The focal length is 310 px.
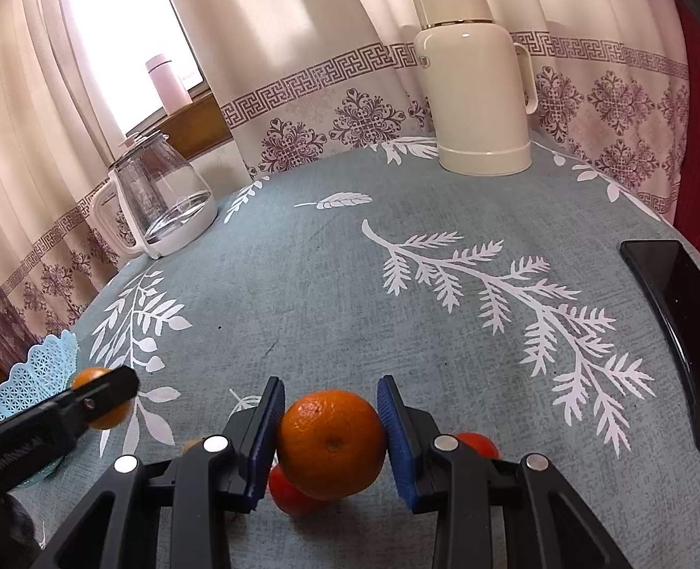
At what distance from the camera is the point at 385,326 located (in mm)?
194

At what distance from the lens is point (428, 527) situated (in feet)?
0.32

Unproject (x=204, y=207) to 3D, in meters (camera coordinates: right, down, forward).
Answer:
(-0.239, -0.131, 0.463)

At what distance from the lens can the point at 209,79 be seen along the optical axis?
438mm

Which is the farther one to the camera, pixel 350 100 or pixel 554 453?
pixel 350 100

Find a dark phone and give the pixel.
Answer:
(682,335)

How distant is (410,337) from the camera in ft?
0.59

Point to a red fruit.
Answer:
(291, 494)

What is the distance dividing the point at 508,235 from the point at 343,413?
0.20 metres

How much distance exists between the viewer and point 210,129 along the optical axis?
559mm

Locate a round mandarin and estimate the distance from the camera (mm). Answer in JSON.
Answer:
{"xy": [332, 445], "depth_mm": 85}

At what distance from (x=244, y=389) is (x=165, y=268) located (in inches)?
11.45

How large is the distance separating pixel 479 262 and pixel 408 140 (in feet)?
1.11

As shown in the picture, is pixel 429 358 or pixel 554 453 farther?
pixel 429 358

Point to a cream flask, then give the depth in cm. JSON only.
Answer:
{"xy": [478, 78], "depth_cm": 25.8}

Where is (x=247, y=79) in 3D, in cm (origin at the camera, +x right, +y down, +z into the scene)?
(-18.1, -38.5, 46.1)

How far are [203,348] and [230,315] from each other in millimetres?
38

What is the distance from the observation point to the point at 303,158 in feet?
1.91

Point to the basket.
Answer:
(38, 376)

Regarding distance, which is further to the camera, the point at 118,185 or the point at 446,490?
the point at 118,185

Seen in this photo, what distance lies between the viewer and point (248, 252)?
0.33 m

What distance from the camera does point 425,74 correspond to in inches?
11.54
